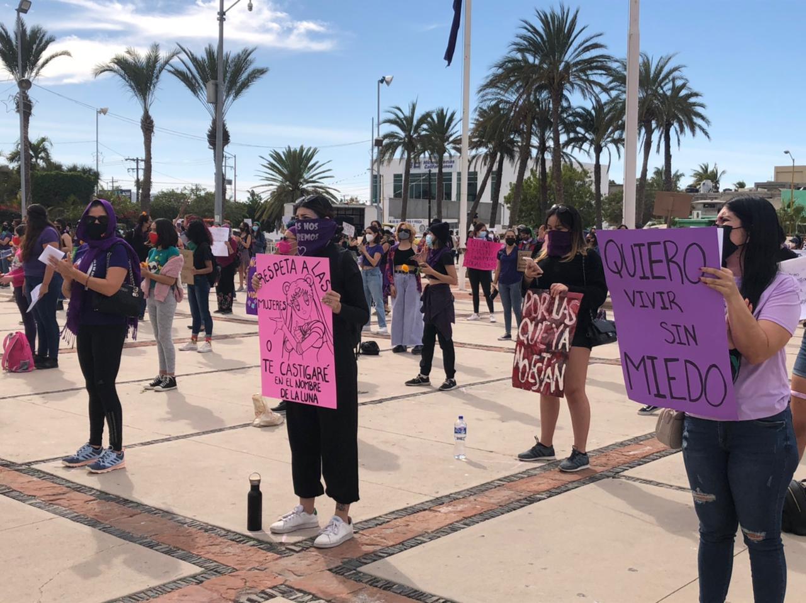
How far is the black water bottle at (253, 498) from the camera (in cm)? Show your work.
Opposite edges: (254, 472), (254, 532)
Actual size ≈ 33.7 cm
Size in the image = 532 - 472 = 60 px
Focal length ≈ 860 px
Depth = focal length × actual size / size in the image = 860 × 33.7 / 60 = 483.0 cm
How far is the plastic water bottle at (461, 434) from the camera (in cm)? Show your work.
Opposite edges: (460, 414), (460, 460)
Actual size ≈ 34.7 cm
Size in the image = 460 - 414 = 46 px
Depth = focal length × actual size / size in the image = 860 × 34.7 / 46 = 648.7 cm
